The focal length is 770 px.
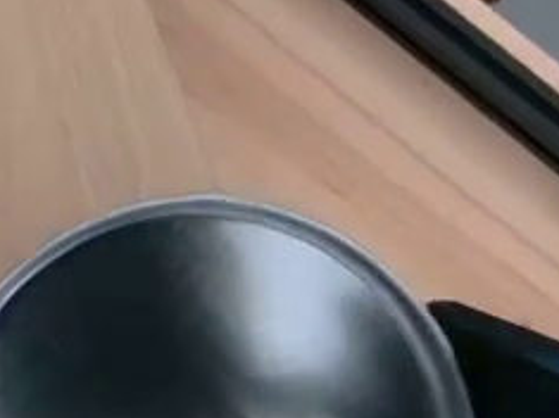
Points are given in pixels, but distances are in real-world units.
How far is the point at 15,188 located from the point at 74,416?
4.10 inches

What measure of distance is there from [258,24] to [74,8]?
0.561ft

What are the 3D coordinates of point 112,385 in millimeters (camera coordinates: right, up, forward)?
(-21, -22, 95)

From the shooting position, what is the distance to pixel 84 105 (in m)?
0.190

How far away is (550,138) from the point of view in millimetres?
374

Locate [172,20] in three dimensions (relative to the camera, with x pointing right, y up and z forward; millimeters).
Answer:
(-49, 85, 346)

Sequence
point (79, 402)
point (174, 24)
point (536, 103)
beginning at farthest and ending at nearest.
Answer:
point (536, 103) > point (174, 24) > point (79, 402)

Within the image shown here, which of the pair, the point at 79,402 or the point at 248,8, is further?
the point at 248,8

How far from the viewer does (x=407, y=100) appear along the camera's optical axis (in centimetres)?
37.1

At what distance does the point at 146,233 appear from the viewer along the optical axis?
0.098 m

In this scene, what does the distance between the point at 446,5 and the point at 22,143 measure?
0.763 ft

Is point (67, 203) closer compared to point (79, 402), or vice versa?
point (79, 402)

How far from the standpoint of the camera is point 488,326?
0.343 ft

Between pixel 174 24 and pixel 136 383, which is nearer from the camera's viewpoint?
pixel 136 383

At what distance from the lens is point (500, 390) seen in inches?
3.86

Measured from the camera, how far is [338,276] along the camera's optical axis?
0.103 meters

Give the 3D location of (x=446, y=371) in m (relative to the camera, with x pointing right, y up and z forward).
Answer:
(0.020, -0.020, 0.103)

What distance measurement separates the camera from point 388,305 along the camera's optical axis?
0.104 meters

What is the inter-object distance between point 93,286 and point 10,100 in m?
0.107

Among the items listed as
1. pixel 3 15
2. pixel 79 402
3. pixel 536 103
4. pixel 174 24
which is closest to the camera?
pixel 79 402

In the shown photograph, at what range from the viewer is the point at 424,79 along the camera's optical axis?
0.375 meters

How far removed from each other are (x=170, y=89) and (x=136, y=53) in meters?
0.013

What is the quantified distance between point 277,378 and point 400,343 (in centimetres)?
1.6
